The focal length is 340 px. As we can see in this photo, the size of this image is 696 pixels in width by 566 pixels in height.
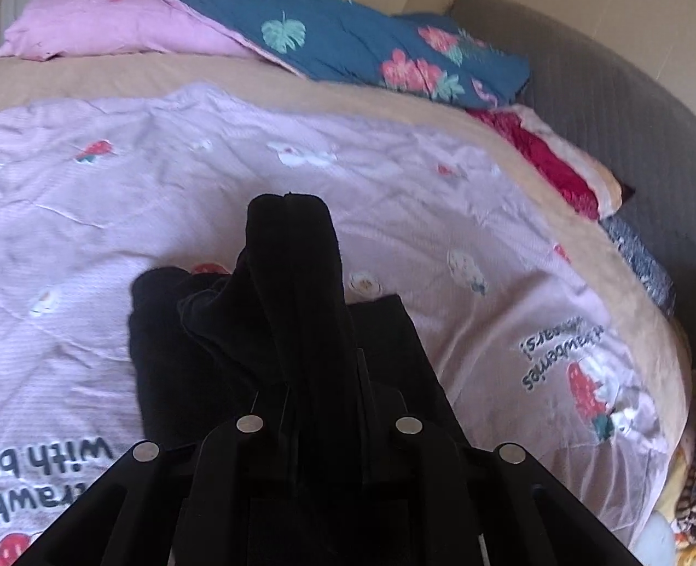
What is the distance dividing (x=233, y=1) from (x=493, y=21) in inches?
54.01

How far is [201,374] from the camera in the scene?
17.6 cm

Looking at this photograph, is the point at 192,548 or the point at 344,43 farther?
the point at 344,43

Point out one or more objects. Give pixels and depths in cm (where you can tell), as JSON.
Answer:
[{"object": "pink strawberry-print quilt", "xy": [53, 215], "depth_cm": 23.9}, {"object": "blue flowered duvet", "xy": [355, 40], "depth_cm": 71.1}, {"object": "pink pillow", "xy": [120, 29], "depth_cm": 54.5}, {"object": "grey headboard", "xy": [628, 111]}, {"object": "small black garment", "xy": [174, 347], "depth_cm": 18.3}, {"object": "red blanket", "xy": [552, 165], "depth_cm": 86.9}]

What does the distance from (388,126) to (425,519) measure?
0.665 meters

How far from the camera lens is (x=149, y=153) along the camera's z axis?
344 mm

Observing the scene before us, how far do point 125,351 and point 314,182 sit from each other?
292 millimetres

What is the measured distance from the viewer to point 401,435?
7.2 cm

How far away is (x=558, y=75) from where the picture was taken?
3.418 feet

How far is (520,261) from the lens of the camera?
1.530ft

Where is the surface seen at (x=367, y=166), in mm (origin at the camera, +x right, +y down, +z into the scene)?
(30, -164, 459)

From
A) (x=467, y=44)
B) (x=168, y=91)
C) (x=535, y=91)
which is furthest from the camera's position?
(x=535, y=91)

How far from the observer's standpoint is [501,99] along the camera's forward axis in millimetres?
1008

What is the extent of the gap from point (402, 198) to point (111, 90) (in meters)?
0.583

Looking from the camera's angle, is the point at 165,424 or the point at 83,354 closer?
the point at 165,424

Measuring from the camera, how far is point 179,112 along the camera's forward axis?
1.389ft

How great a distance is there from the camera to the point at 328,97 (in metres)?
0.672

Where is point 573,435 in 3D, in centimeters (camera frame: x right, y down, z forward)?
(26.0, 17.2, 29.1)
